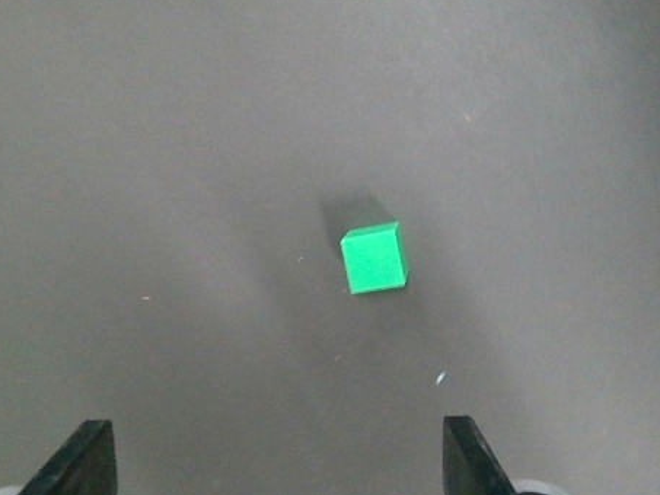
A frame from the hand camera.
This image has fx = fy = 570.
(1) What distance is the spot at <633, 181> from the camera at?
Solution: The spot at <633, 181> appears at a camera distance of 0.350 meters.
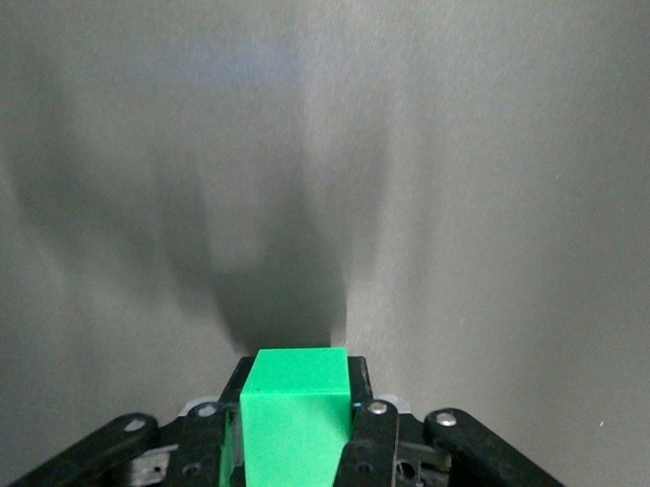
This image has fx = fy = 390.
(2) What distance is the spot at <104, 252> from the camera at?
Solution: The spot at <104, 252> appears at a camera distance of 0.155 meters.
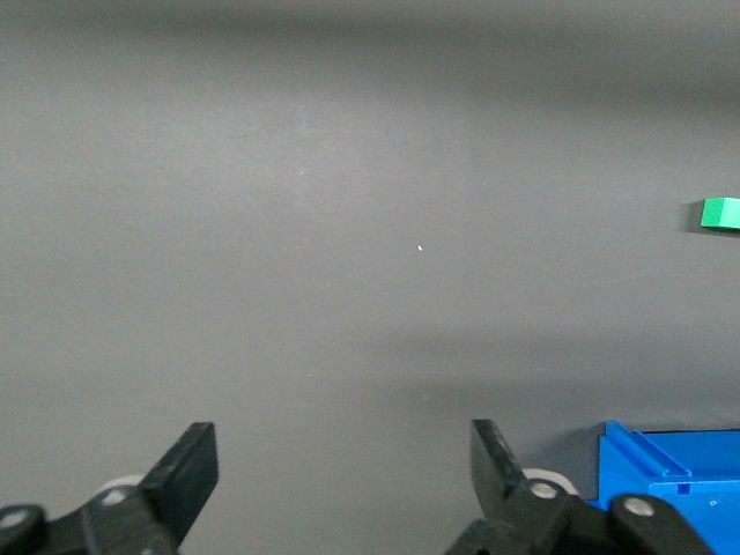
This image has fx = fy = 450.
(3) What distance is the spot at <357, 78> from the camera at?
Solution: The spot at <357, 78> appears at a camera distance of 0.556 meters.
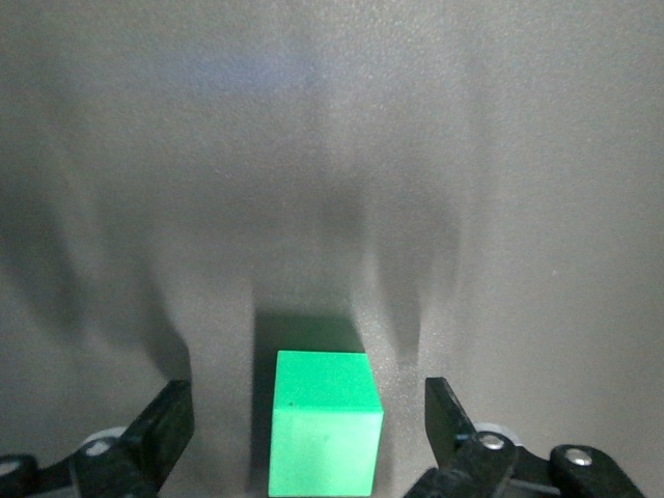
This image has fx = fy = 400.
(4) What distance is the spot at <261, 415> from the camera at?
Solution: The spot at <261, 415> appears at a camera distance of 0.166 meters.
